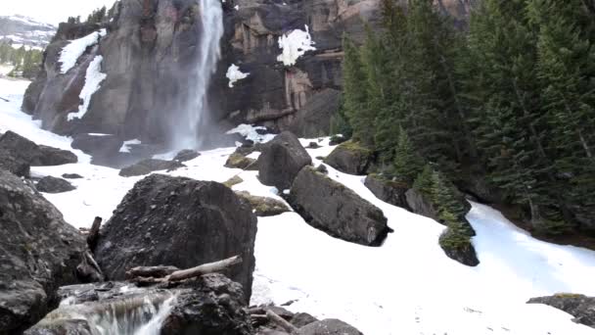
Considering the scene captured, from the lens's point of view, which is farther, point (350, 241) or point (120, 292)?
point (350, 241)

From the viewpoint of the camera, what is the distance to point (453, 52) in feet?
84.7

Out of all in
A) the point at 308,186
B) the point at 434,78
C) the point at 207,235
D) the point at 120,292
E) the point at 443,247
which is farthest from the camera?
the point at 434,78

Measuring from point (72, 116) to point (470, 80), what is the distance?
184ft

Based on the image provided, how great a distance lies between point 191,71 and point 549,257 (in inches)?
2130

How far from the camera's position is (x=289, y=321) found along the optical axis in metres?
9.08

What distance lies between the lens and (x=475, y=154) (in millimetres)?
24797

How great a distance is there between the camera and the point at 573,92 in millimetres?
18078

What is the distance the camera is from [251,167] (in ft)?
89.4

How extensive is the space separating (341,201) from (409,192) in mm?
5180

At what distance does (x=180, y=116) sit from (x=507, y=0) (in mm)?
46020

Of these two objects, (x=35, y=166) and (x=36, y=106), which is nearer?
(x=35, y=166)

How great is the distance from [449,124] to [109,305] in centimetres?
2572

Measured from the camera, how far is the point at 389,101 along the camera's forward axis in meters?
27.8

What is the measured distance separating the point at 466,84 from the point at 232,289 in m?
22.7

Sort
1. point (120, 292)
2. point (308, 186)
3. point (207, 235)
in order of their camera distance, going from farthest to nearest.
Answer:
1. point (308, 186)
2. point (207, 235)
3. point (120, 292)

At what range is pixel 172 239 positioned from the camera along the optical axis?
8875mm

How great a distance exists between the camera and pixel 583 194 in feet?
59.0

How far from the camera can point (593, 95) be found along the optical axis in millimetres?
17562

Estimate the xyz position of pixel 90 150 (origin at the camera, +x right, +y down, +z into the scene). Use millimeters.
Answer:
(-29229, -2418, 50969)

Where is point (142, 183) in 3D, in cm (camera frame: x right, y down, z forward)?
(-443, 46, 1030)

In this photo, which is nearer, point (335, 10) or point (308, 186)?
point (308, 186)

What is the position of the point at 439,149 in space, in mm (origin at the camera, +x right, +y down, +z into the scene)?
(10381, -1320, 26312)
